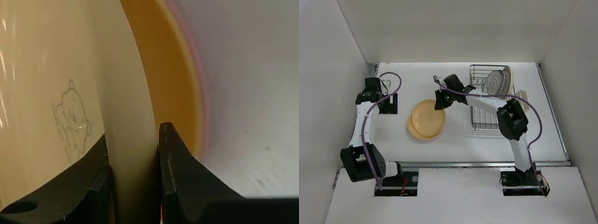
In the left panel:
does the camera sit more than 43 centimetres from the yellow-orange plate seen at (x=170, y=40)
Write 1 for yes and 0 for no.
0
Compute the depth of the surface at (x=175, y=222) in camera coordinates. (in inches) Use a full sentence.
The surface at (x=175, y=222) is at a depth of 1.6 inches.
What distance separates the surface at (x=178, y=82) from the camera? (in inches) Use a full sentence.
The surface at (x=178, y=82) sits 8.1 inches from the camera.
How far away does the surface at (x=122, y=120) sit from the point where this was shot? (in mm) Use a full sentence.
Looking through the camera, the surface at (x=122, y=120) is about 111 millimetres away.
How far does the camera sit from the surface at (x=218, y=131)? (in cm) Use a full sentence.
Relative to the camera, the surface at (x=218, y=131) sits at a depth of 21.9 centimetres.
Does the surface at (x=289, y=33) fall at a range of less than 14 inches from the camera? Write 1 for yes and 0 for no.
1
